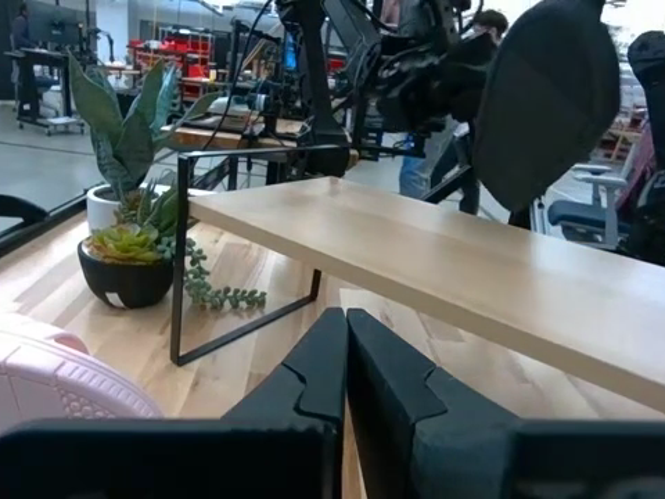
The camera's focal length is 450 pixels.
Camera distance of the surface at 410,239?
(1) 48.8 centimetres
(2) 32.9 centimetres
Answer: (2) 32.9 centimetres
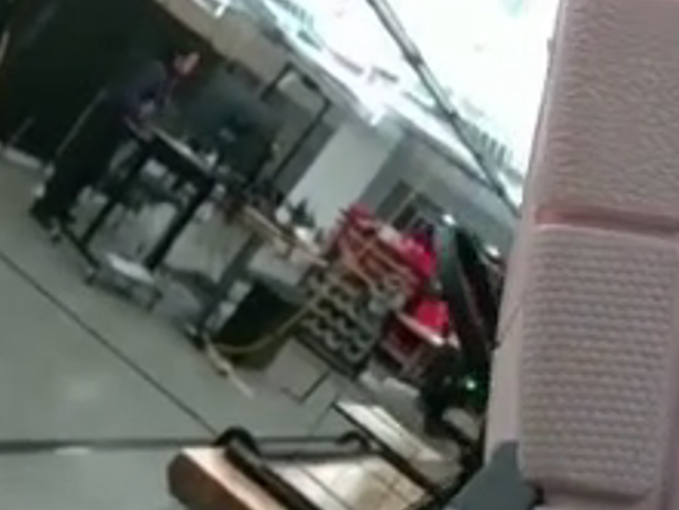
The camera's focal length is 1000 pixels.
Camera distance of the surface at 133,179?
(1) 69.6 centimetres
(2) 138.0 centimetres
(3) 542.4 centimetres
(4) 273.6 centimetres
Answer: (3) 542.4 centimetres
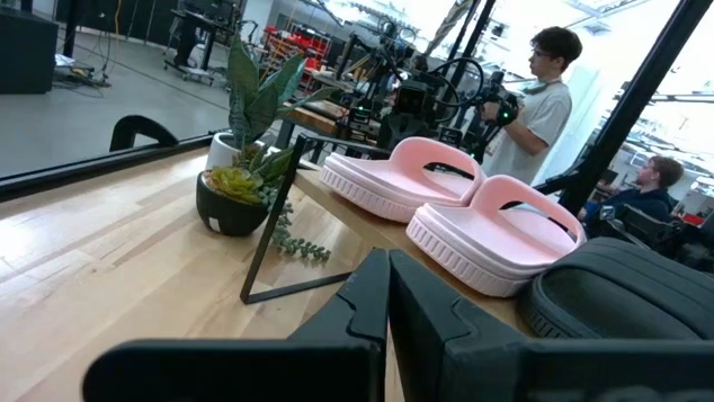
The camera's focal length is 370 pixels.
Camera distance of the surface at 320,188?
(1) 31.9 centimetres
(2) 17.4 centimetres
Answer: (1) 31.9 centimetres
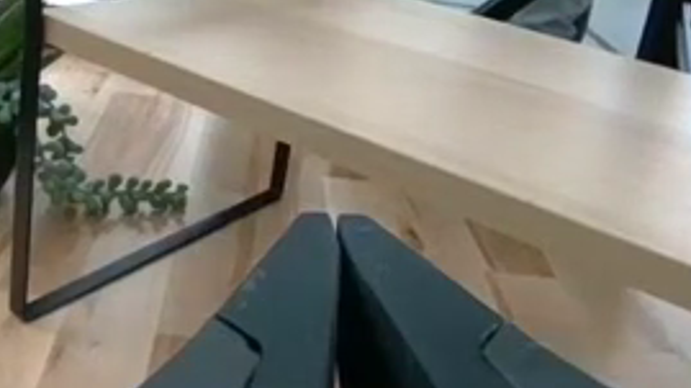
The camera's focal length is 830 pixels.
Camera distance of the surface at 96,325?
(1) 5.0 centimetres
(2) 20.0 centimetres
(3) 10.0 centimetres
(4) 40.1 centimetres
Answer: (4) 40.1 centimetres
